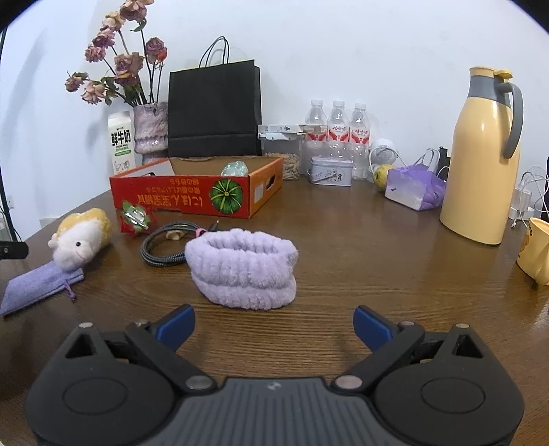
**What's the z-distance of point [278, 312] from the camera?
[A] 98.7cm [B] 36.2cm [C] 59.7cm [D] 21.9cm**
D

**Is point [121, 137] in excess of 40cm from the lens?
[A] Yes [B] No**
A

**How far away from the viewer does point [143, 262] sit?
[A] 55.9cm [B] 108.2cm [C] 209.4cm [D] 28.8cm**
D

